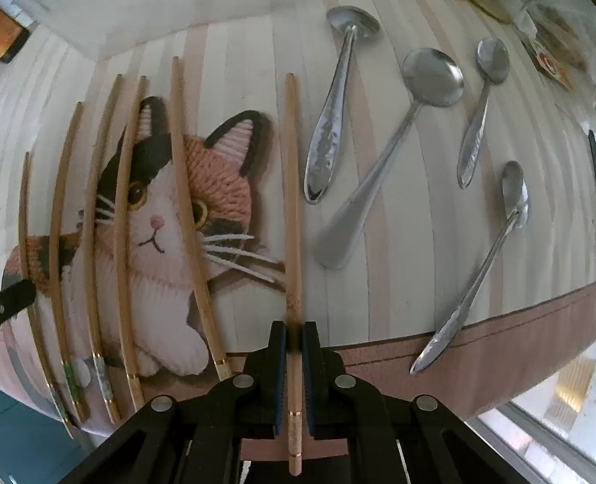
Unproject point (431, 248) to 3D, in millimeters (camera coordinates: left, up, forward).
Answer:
(-70, -3, 127)

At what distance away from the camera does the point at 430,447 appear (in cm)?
4.3

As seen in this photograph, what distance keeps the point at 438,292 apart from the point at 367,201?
63 millimetres

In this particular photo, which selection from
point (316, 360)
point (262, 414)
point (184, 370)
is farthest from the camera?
point (184, 370)

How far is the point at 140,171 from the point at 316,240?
101 mm

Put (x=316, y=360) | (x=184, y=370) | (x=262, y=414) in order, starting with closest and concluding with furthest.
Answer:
(x=262, y=414)
(x=316, y=360)
(x=184, y=370)

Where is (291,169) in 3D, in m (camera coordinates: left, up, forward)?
(0.003, 0.035, 0.124)

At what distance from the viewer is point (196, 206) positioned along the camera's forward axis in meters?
0.122

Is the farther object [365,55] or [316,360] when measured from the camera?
[365,55]

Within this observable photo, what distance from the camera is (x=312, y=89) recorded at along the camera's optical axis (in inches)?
4.95

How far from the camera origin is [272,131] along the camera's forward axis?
12.5 cm

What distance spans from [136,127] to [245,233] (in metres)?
0.095

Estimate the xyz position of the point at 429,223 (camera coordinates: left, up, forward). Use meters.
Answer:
(-0.070, 0.011, 0.127)

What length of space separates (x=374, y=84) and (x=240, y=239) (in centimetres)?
11.5

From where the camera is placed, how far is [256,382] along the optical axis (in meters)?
0.073

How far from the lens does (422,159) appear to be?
0.129 metres

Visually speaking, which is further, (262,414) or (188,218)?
(188,218)

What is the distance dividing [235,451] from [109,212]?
0.448 feet

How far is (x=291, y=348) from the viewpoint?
0.112 metres

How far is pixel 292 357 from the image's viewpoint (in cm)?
11.1

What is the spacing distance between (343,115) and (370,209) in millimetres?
51

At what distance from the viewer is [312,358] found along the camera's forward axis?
0.281 ft
